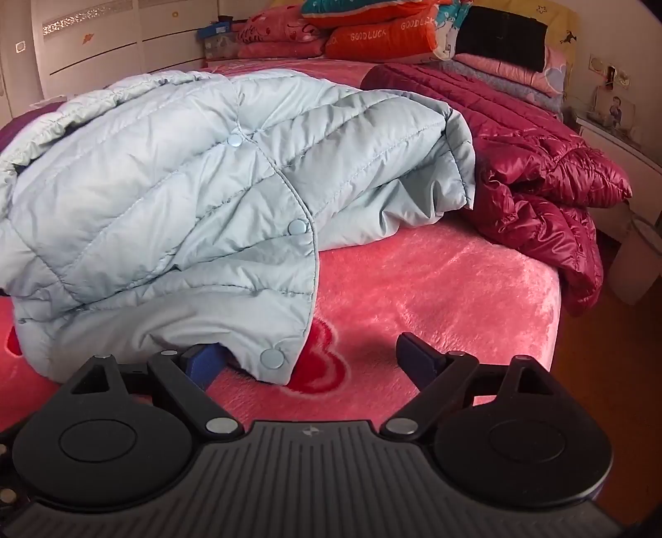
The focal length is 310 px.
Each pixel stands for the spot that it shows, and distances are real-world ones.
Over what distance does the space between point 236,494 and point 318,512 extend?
1.4cm

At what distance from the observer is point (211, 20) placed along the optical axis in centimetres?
178.9

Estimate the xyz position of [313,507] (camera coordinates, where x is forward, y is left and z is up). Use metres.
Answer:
(0.039, 0.001, -0.039)

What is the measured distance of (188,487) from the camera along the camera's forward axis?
40mm

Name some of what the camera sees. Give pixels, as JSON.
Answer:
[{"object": "pink plush bedcover", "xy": [435, 282]}]

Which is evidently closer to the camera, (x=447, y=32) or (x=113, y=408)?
(x=113, y=408)

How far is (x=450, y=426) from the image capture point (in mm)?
55

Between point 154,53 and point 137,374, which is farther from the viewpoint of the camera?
point 154,53

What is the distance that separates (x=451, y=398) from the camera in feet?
0.217

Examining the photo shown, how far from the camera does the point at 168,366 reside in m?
0.079

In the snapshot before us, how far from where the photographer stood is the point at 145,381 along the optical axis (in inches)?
3.09

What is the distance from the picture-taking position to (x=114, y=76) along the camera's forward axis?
1.495 meters

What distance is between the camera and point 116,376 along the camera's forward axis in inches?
2.63

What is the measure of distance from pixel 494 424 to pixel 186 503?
63 mm

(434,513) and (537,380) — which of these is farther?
(537,380)

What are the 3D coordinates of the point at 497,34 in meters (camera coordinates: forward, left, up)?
(0.620, -0.543, 0.717)

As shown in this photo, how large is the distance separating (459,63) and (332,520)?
1074 mm

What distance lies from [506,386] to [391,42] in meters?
1.086
